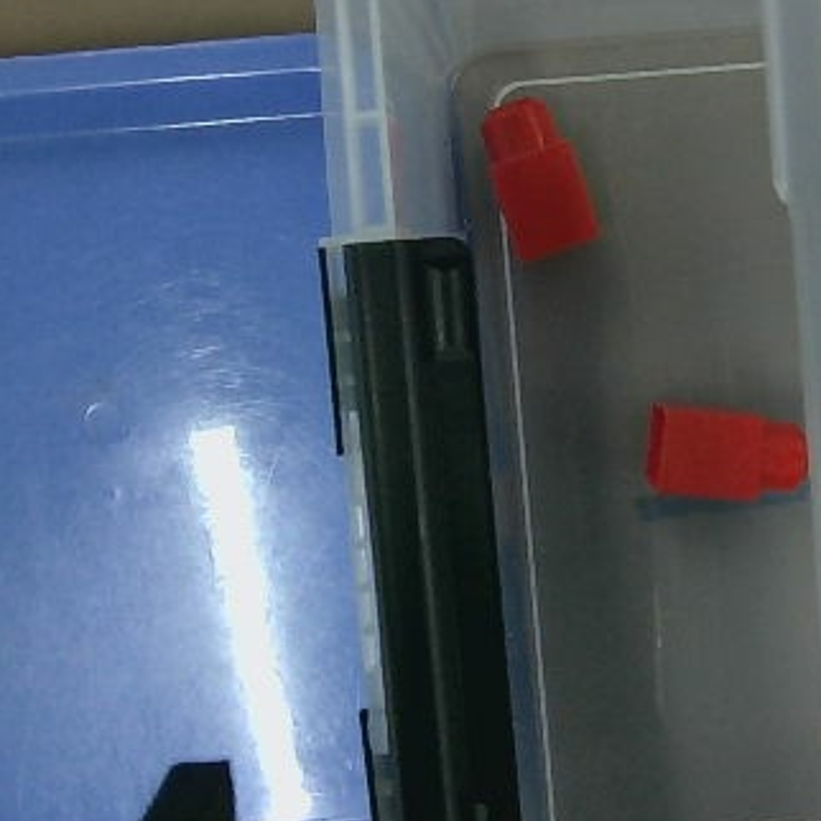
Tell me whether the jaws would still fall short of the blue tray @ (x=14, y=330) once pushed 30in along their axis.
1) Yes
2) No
2
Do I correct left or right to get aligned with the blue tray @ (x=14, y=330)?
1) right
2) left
2
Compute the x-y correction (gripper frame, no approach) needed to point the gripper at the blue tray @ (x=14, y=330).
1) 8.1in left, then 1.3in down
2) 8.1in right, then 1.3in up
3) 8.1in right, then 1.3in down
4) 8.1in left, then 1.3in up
4
